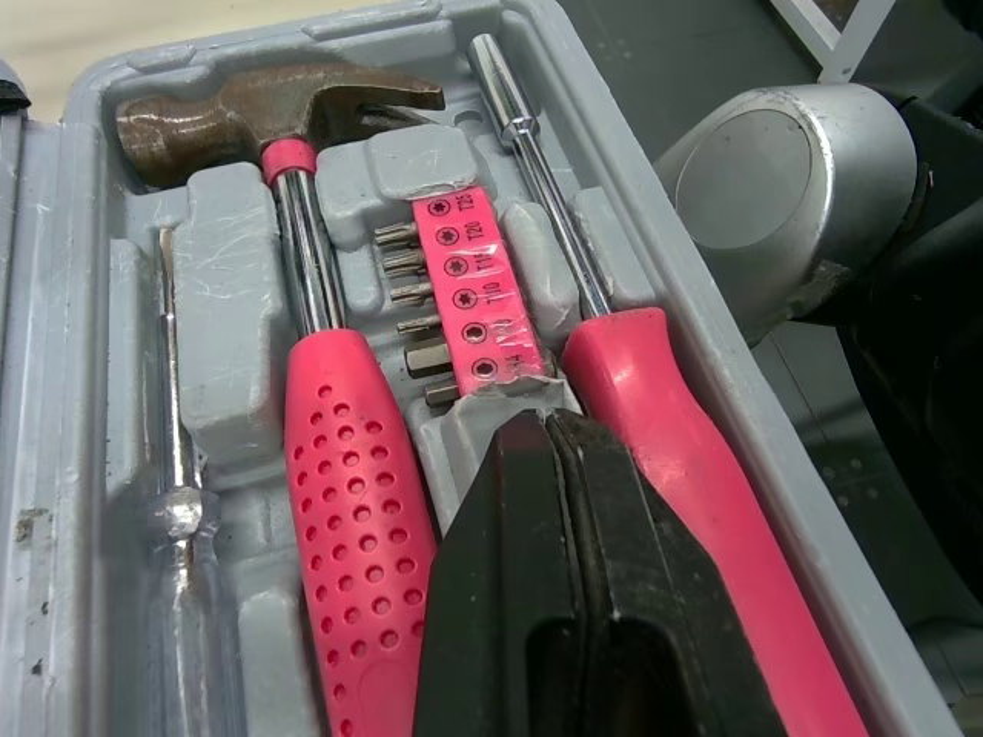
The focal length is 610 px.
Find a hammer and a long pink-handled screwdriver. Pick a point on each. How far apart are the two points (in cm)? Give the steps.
Hammer: at (315, 337), depth ≈ 10.4 cm
Long pink-handled screwdriver: at (615, 352), depth ≈ 10.3 cm
Difference in the image plane ≈ 5.1 cm
Depth difference = 10.4 - 10.3 = 0.1 cm
Distance = sqrt(difference in the image plane^2 + depth difference^2) = sqrt(5.1^2 + 0.1^2) = 5.1 cm
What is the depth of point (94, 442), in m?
0.097
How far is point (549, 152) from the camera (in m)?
0.135
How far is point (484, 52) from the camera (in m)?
0.147
